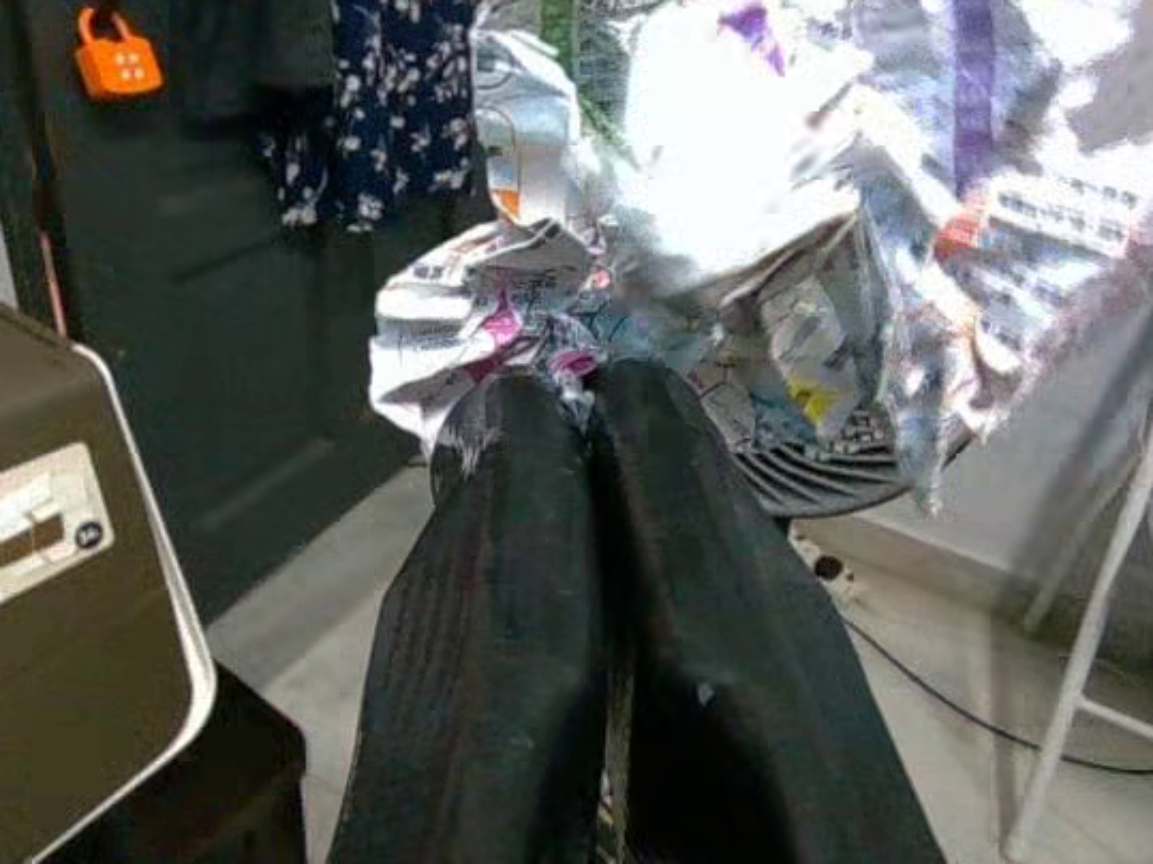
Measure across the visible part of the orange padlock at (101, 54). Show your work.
Actual span ≈ 6.2 cm
Opposite edges: (78, 63), (145, 40)
Apparent span = √((145 − 78)² + (63 − 40)²) = 71 px
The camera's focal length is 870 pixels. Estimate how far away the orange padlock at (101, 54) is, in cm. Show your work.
Distance from the camera = focal length × actual span / apparent span = 870 × 6.2 / 71 = 76.0 cm
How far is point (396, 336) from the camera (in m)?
0.114
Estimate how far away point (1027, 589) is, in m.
1.150
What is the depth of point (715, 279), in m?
0.101
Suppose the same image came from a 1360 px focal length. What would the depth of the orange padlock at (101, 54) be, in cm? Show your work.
Distance from the camera = focal length × actual span / apparent span = 1360 × 6.2 / 71 = 118.8 cm
